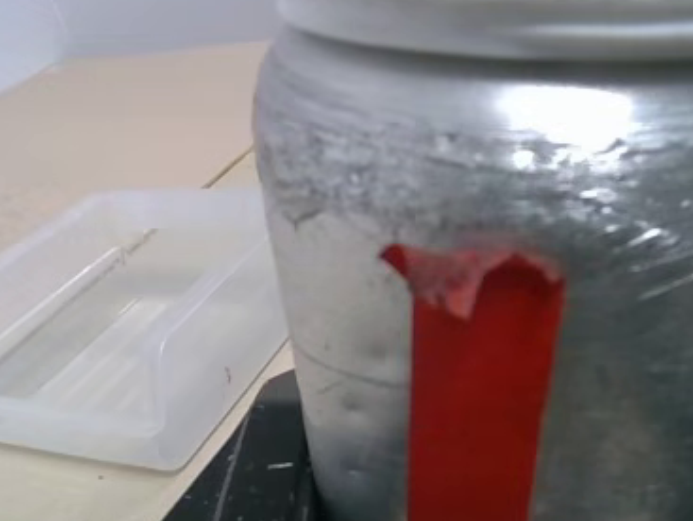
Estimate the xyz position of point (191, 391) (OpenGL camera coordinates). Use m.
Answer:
(-0.047, -0.041, -0.233)

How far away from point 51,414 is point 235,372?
57 millimetres

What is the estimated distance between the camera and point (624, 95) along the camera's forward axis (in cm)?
5.3

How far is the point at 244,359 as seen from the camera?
0.254 meters

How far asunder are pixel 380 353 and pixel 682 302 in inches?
0.91

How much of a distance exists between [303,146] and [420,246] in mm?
12

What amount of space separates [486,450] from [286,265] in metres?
0.022

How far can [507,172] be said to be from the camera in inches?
2.09

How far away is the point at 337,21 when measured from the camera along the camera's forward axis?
5.7cm

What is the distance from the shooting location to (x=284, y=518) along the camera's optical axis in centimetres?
6.3

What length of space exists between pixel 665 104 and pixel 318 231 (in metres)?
0.027

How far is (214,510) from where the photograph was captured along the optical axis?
2.57 inches

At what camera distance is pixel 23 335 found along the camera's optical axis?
0.306m

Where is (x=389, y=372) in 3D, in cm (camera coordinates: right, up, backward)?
(0.3, -0.9, -5.8)

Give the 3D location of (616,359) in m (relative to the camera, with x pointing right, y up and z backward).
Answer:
(0.020, -0.007, -0.053)

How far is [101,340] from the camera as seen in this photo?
0.980 ft

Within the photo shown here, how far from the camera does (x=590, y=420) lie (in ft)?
0.177
